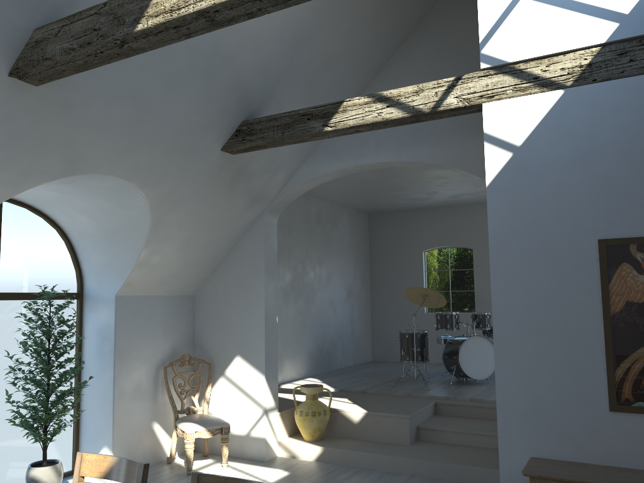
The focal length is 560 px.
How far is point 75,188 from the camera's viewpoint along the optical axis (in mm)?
4854

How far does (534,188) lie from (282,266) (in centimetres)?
518

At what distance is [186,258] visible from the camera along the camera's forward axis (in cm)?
601

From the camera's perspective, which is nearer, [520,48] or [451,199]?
[520,48]

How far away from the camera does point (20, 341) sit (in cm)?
531

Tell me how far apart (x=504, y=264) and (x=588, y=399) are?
0.97 metres

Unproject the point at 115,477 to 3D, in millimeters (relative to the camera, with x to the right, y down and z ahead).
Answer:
(-985, 1126, 2659)

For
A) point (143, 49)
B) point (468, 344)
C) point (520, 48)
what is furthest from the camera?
point (468, 344)

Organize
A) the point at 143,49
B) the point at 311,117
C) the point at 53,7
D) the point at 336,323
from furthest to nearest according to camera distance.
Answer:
the point at 336,323 > the point at 311,117 > the point at 53,7 > the point at 143,49

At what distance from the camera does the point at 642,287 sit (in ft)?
11.0

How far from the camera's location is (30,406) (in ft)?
16.5

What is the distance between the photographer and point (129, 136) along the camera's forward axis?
14.0 ft

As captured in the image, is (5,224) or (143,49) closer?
(143,49)

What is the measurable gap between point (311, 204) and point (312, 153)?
10.8 feet

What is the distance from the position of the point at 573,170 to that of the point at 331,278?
6.44 m

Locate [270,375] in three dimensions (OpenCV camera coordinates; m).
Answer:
(-0.58, 1.49, 6.20)

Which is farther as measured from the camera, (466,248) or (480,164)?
(466,248)

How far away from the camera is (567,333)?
3527mm

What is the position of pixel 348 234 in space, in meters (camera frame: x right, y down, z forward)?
(0.50, -0.14, 10.50)

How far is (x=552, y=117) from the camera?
3.68 m

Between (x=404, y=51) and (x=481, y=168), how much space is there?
4.81 feet

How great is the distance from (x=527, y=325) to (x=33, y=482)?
4338mm

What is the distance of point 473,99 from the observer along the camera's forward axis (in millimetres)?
3962
